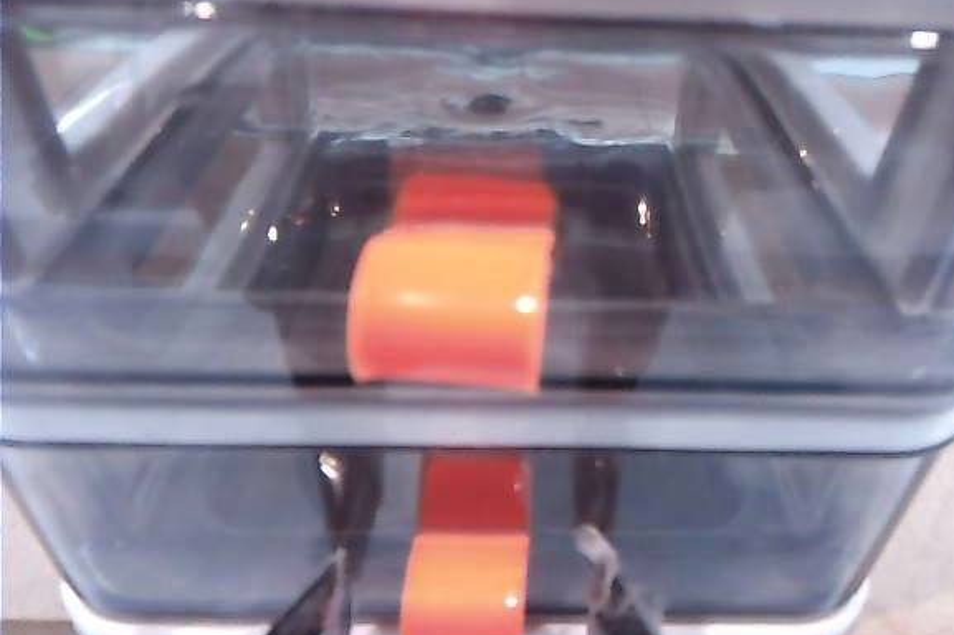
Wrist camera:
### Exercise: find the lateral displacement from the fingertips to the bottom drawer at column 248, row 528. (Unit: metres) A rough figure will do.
left by 0.03 m

